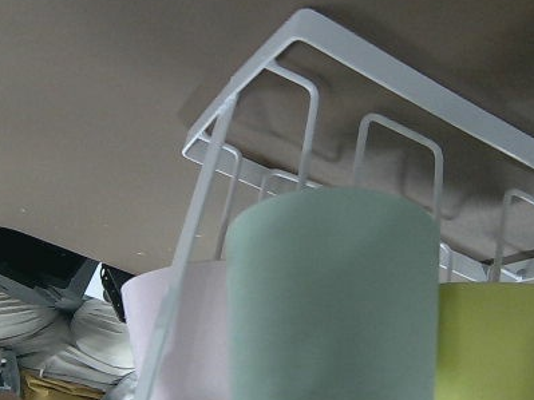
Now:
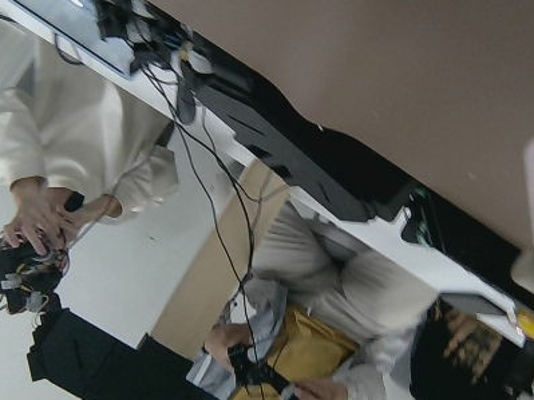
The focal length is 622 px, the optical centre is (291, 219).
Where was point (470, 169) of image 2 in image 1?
[137, 251]
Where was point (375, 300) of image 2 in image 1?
[110, 345]
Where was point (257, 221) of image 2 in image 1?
out of view
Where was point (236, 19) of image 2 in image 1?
out of view
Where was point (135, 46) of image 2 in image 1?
out of view
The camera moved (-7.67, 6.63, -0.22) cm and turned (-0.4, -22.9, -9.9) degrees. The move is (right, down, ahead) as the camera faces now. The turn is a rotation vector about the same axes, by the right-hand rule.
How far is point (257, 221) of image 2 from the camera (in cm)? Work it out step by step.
In image 1: out of view, so can't triangulate
Estimated depth ~ 121.1 cm
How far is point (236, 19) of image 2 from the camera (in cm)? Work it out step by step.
In image 1: out of view, so can't triangulate
Estimated depth ~ 54.4 cm
